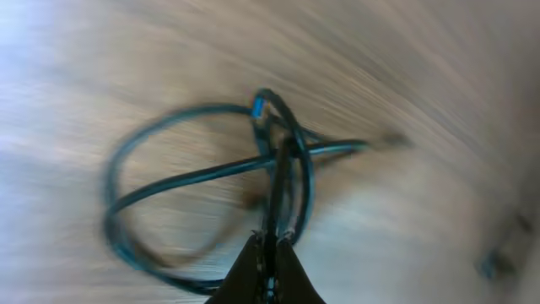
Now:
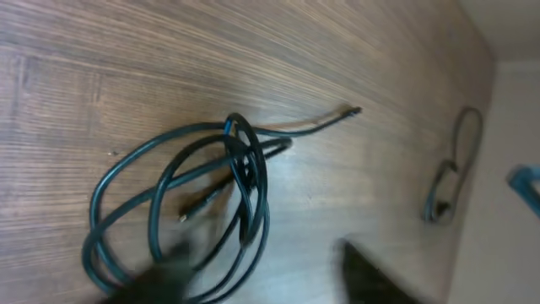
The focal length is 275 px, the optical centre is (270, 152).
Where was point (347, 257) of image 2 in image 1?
on the gripper
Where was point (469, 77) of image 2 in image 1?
out of view
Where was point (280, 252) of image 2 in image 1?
[333, 267]
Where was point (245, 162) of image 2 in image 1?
moved
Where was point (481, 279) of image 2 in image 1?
out of view
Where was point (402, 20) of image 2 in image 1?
[504, 59]
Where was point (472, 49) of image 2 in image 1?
out of view
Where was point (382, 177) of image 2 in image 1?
[447, 218]
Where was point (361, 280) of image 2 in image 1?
on the gripper
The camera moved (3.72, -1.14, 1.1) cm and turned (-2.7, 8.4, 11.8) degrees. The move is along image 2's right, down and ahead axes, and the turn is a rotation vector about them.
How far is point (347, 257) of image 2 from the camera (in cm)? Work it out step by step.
Match in image 1: it moves with the camera, so can't triangulate
Depth by eye ≈ 8.0 cm
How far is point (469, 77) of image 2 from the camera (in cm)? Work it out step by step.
Match in image 1: out of view, so can't triangulate
Depth by eye ≈ 60.5 cm
